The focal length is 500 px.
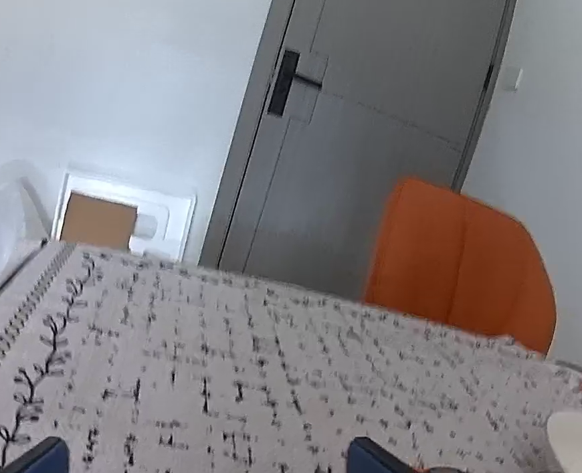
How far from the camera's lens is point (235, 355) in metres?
0.372

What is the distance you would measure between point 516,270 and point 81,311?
2.758 feet

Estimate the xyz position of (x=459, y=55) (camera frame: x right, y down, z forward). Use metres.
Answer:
(0.650, -0.697, 1.727)

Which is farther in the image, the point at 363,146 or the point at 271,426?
the point at 363,146

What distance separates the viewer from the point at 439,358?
49.8cm

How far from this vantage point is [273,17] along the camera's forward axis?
156.9cm

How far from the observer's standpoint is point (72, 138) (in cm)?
157.0

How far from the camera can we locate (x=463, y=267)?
3.002 feet

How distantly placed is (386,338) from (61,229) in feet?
4.550

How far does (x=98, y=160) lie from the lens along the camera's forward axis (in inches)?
63.39

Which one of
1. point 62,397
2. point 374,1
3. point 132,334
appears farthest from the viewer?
point 374,1

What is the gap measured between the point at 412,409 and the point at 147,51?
1500 millimetres

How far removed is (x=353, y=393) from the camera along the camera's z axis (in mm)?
370

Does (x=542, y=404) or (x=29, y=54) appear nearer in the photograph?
(x=542, y=404)

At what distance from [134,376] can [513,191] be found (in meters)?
1.544

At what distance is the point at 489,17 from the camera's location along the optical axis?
170.3 cm

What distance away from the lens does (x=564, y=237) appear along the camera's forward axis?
4.222 feet

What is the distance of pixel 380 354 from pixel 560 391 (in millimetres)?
277

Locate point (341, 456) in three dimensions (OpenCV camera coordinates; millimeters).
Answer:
(35, 135, 288)

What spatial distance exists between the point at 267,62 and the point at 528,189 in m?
0.937

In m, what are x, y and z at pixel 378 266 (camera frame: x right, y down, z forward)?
(0.135, 0.044, 0.762)

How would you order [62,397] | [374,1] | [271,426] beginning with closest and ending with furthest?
[62,397] < [271,426] < [374,1]

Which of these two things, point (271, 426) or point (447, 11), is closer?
point (271, 426)
